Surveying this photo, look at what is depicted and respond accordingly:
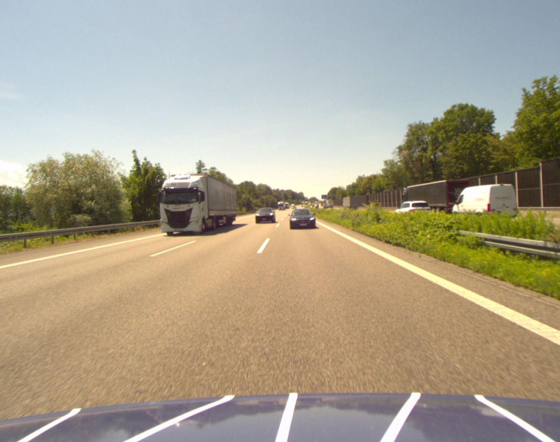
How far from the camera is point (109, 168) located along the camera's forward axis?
3073cm

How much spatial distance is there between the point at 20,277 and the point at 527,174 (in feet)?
144

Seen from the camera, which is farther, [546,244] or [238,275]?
[238,275]

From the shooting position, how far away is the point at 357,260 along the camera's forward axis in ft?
35.7

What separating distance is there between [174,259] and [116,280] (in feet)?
11.4

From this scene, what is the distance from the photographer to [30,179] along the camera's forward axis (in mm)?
27552

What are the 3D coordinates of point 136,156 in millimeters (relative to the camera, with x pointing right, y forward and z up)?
(-15580, 39905, 7054)

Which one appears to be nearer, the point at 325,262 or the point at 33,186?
the point at 325,262

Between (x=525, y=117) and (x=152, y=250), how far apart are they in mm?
37987

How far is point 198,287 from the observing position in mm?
7877

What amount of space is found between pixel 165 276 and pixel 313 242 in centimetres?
858

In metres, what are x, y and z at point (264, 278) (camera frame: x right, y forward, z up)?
(-0.36, 8.62, -1.34)

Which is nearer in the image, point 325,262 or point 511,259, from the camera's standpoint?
point 511,259

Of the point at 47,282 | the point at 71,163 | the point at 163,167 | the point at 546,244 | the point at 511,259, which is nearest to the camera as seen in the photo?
the point at 546,244

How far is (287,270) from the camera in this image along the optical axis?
9.61 meters

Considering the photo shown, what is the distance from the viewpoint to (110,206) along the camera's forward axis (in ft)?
102

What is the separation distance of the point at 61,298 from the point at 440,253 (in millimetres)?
9312

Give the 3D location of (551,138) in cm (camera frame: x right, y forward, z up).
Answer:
(2825, 3636, 862)

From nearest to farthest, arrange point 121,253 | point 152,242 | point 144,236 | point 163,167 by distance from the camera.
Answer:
point 121,253 → point 152,242 → point 144,236 → point 163,167

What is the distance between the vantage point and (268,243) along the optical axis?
16.8 m

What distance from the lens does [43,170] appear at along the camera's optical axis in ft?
91.2

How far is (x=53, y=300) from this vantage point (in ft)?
23.5

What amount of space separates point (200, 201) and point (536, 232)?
64.2 feet
